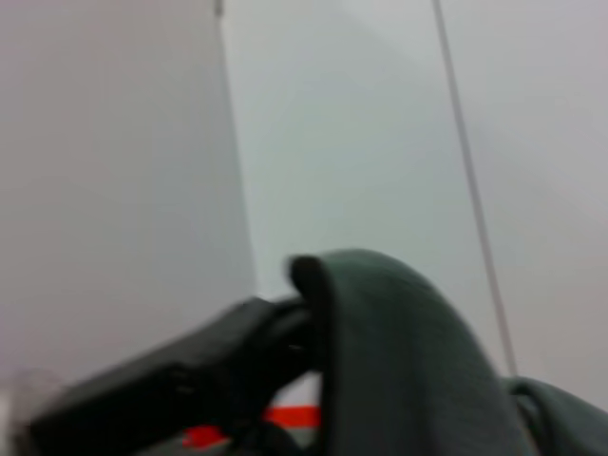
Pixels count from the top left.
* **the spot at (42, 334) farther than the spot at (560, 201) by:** 6.7 inches.
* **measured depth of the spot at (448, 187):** 24.4 inches.
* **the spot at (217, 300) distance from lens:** 33.7 inches.
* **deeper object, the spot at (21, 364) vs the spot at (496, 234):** The spot at (21, 364).
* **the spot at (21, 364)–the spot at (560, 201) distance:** 24.0 inches.
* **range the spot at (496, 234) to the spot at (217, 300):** 17.3 inches.
